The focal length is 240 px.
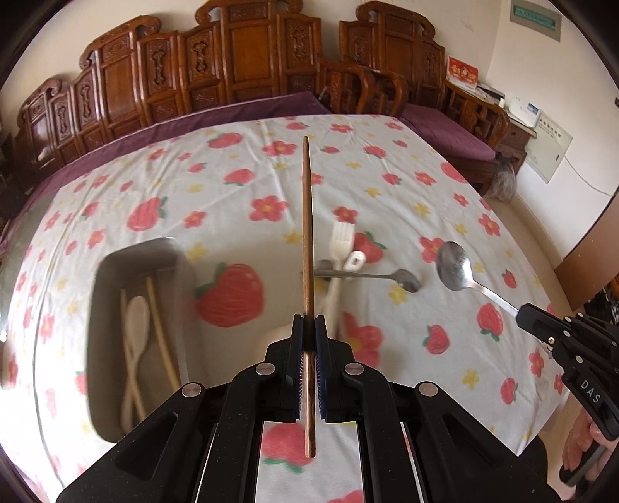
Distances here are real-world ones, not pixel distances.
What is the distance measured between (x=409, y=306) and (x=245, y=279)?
0.622 ft

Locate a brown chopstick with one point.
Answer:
[307, 231]

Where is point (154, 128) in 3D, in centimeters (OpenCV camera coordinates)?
(-71.4, -62.4, 79.9)

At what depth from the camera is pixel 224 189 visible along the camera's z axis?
1.163ft

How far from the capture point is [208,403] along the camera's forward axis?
6.5cm

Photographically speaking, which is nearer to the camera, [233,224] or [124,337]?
[124,337]

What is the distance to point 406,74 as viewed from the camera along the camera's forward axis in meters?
0.957

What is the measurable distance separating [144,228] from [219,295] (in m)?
0.189

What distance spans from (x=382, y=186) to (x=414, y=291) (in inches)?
7.79

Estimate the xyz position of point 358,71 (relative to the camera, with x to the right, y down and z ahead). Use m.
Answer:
(0.158, -0.611, 0.563)

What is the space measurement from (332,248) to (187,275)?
17.3 cm

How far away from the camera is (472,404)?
18.1cm

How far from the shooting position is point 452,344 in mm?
224

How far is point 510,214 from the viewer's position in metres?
1.183

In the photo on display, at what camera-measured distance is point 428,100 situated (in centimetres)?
106.7

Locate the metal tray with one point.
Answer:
[101,309]

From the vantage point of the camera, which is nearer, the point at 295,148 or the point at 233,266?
the point at 233,266

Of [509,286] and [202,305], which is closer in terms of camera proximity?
[202,305]

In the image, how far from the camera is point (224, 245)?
0.290 meters

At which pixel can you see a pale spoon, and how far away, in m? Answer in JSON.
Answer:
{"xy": [137, 317], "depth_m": 0.203}

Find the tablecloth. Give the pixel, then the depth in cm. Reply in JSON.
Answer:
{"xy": [387, 185], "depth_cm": 37.6}
